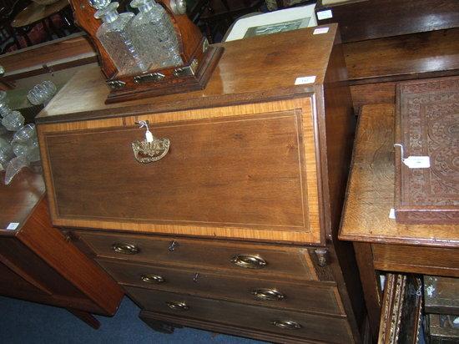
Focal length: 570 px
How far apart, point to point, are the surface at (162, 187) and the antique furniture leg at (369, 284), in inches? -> ~26.2 inches
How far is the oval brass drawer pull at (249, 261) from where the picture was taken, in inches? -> ~64.5 inches
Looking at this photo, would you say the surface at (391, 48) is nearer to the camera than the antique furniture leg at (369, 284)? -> no
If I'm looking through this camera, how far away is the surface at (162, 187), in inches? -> ~64.0 inches
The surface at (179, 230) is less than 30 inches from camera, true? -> no
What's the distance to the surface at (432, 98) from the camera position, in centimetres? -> ~160.5 centimetres
